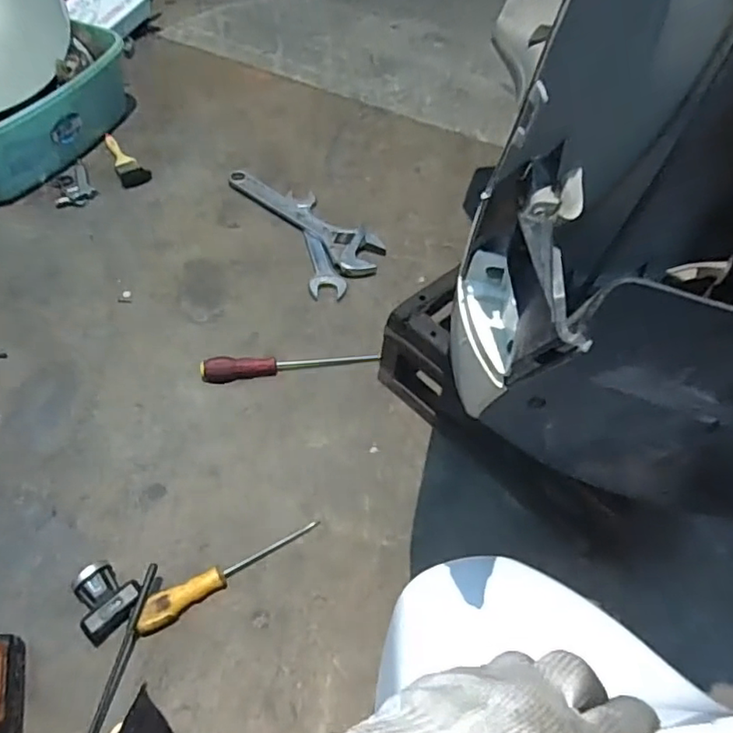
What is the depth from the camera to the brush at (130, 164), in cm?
121.0
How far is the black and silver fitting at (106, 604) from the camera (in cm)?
66.7
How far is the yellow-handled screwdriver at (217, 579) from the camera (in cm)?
69.5
